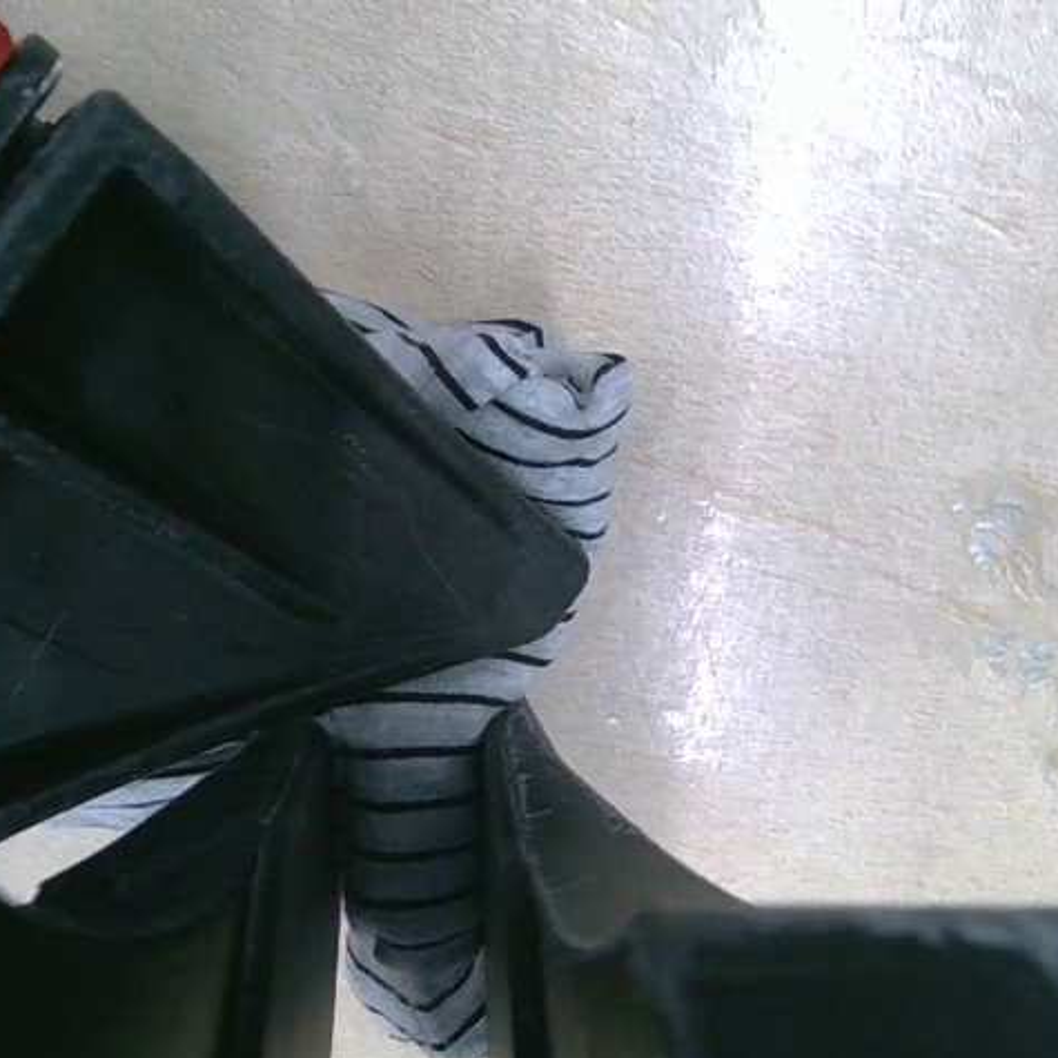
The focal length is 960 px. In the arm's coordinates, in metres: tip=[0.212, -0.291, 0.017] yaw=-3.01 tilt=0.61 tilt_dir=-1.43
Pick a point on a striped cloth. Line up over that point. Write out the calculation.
Striped cloth: pixel (529, 399)
Spot straight below the gripper: (422, 675)
Error right in the picture ≈ 0.014 m
Error up in the picture ≈ 0.048 m
Picture right, in the arm's axes = (cos(yaw), sin(yaw)) = (cos(-3.01), sin(-3.01)) = (-0.991, -0.131)
Picture up, in the arm's axes = (-sin(yaw), cos(yaw)) = (0.131, -0.991)
Move = error right · picture right + error up · picture up = 0.014 · (-0.991, -0.131) + 0.048 · (0.131, -0.991) = (-0.008, -0.049) m
Goal = tip + move = (0.212, -0.291) + (-0.008, -0.049) = (0.204, -0.340) m
Length of the move = √((-0.008)² + (-0.049)²) = 0.050 m
Lined up before moving (within 0.02 m)? 0.050 ≥ 0.02, so no
